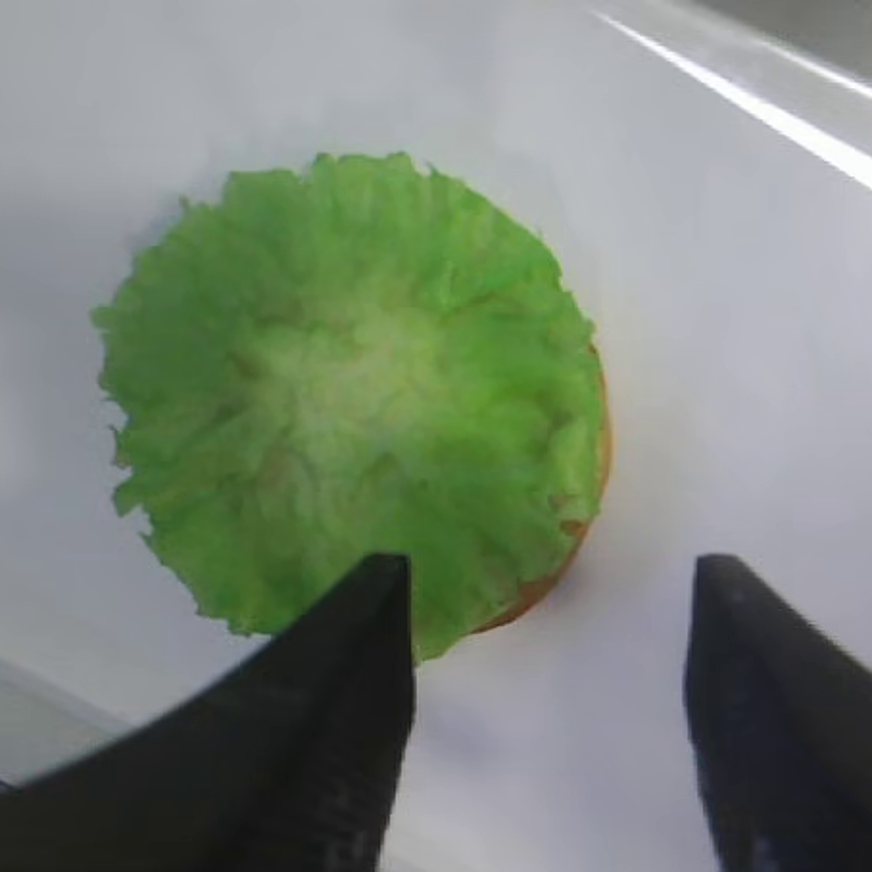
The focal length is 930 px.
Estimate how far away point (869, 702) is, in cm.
8.2
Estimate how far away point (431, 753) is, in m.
0.251
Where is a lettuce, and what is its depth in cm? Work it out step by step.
Position in the image: (352, 369)
Endpoints: (117, 439), (599, 378)
Span in the image = sqrt((599 - 117)^2 + (439 - 378)^2) = 486 px
Actual span: about 11.4 cm
Distance from the camera = focal length * actual span / span in the image = 930 * 11.4 / 486 = 21.8 cm
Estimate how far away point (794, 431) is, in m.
0.226
